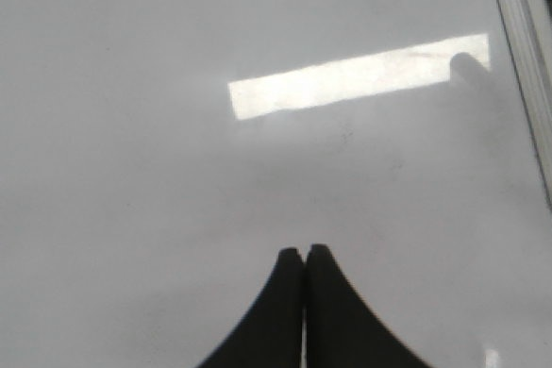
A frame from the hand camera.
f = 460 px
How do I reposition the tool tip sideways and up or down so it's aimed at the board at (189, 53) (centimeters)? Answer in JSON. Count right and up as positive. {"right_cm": -5.8, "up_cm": 3.7}
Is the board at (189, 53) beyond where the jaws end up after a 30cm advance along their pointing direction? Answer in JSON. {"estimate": false}
